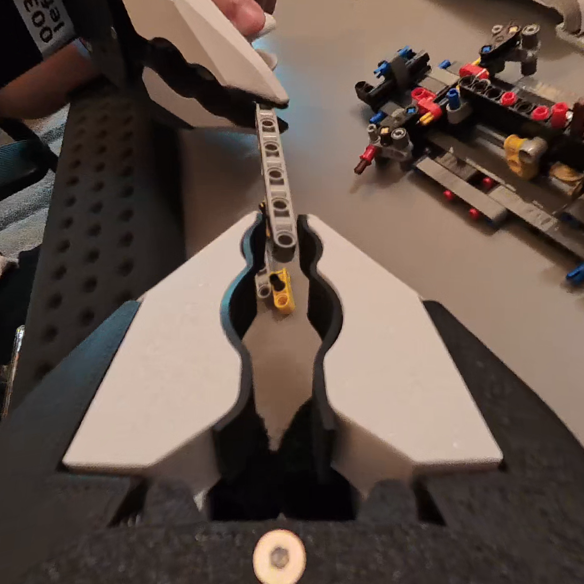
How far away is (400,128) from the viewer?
0.207 m

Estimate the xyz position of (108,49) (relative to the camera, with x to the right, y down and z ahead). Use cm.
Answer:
(-10.3, -13.6, 23.1)

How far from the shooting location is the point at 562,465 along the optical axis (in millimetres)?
66

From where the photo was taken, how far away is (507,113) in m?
0.178

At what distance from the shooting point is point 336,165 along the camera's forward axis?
0.800ft

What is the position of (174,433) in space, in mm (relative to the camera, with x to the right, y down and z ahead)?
(-18, 22, 69)

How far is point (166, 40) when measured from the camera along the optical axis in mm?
192

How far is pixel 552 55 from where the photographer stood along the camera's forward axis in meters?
0.226

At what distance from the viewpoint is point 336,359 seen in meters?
0.082

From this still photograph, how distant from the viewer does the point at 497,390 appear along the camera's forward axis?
3.01 inches

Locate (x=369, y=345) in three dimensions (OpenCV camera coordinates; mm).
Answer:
(15, 10, 85)

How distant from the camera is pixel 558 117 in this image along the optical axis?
0.521 feet
